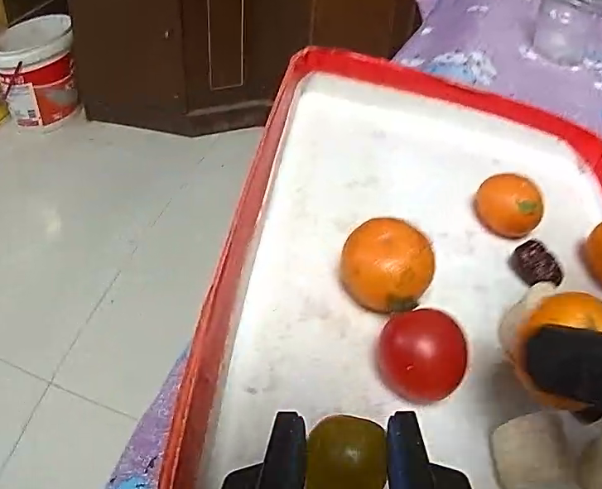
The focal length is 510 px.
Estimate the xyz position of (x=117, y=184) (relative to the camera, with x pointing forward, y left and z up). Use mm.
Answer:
(1426, 535, 181)

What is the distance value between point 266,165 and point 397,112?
0.11m

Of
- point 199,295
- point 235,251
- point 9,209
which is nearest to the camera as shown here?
point 235,251

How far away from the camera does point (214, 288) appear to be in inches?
6.44

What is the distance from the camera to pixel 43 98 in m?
1.53

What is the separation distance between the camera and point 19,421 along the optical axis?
0.92m

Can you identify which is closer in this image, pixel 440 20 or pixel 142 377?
pixel 440 20

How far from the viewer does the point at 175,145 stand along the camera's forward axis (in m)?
1.56

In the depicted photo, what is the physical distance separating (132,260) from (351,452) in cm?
120.7

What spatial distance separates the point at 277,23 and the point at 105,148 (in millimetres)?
661

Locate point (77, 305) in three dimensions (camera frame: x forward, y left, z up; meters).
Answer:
(1.138, 0.538, -0.135)

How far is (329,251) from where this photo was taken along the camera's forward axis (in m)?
0.22

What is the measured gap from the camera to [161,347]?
108.1 cm

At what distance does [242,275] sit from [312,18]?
1333 mm

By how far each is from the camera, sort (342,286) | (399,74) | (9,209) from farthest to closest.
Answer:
(9,209) > (399,74) > (342,286)

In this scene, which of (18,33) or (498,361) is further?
(18,33)

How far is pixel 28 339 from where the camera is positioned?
106.1 centimetres

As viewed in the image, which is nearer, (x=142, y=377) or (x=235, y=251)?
(x=235, y=251)

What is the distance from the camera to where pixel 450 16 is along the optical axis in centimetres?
48.4

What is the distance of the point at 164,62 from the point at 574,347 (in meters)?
1.50

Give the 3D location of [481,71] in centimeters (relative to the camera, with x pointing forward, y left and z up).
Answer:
(37.6, -14.1, 14.2)

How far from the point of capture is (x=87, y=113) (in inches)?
64.44

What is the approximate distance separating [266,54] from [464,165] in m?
1.33
